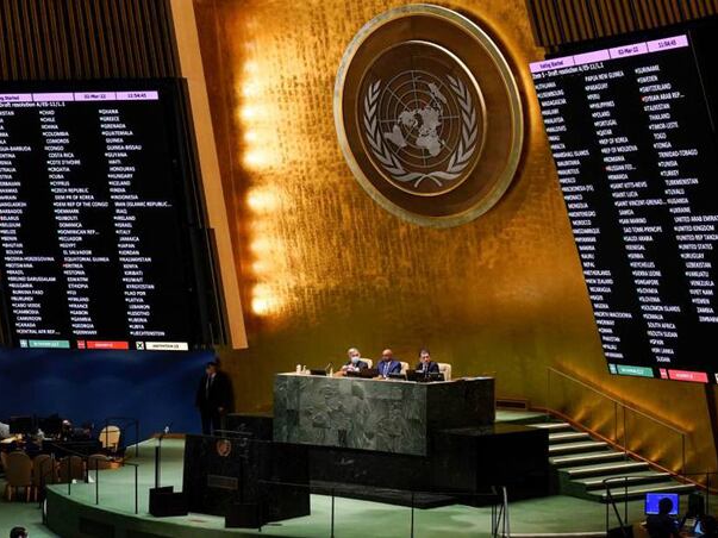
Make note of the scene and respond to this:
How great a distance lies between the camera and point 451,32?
20.3 meters

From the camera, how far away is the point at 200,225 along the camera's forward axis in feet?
65.7

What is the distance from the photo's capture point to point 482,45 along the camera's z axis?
19950mm

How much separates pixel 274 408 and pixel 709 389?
229 inches

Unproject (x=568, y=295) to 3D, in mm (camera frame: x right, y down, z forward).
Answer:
(2860, 366, 19797)

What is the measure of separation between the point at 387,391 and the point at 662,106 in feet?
17.8

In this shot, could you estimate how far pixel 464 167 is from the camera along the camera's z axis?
67.5 ft

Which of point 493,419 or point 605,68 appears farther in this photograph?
point 493,419

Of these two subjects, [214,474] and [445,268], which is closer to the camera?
[214,474]

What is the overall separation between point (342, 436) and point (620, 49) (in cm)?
649

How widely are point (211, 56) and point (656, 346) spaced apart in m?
9.47

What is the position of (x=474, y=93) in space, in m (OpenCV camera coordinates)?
(1.60, -2.44, 20.17)

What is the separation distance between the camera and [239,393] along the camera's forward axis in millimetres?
23944

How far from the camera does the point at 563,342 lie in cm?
2002

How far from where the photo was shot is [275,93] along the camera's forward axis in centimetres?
2238

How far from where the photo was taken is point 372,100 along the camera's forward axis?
21.3m

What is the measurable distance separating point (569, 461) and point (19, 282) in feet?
26.3

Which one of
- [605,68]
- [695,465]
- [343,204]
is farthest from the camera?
[343,204]

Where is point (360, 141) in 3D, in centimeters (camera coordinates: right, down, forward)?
(2, -190, 2162)

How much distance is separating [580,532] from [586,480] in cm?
256

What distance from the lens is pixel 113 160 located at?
19.6 metres

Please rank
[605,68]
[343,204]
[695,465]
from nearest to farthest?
[605,68] → [695,465] → [343,204]

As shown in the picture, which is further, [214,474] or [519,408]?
[519,408]
